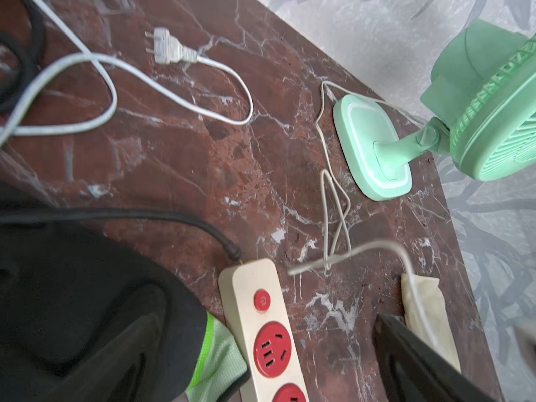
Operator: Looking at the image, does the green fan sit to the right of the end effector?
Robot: Yes.
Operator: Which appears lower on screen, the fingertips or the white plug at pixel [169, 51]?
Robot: In the picture, the fingertips appear lower than the white plug at pixel [169, 51].
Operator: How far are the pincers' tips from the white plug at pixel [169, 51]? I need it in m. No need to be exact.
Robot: The white plug at pixel [169, 51] sits 0.25 meters from the gripper's fingertips.
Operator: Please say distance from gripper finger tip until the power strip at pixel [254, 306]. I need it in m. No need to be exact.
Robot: From the fingertips, the distance to the power strip comes to 0.10 meters.
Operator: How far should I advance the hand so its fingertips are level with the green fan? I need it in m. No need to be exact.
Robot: Only counting the approach direction, the green fan is forward of the fingertip plane by 0.18 meters.
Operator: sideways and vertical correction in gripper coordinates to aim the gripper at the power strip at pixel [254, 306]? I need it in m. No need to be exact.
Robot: To center the power strip at pixel [254, 306] on the tool axis, the gripper moves 0.01 meters left and 0.07 meters down.
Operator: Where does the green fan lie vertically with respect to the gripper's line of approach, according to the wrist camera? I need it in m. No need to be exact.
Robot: In the gripper frame, the vertical correction needed to align with the green fan is 0.08 meters up.
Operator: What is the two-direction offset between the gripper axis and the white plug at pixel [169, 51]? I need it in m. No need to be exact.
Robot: The in-plane displacement from the gripper axis to the white plug at pixel [169, 51] amounts to 0.10 meters left and 0.11 meters up.
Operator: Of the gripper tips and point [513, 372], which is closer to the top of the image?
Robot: The gripper tips are nearer the top of the image than point [513, 372].
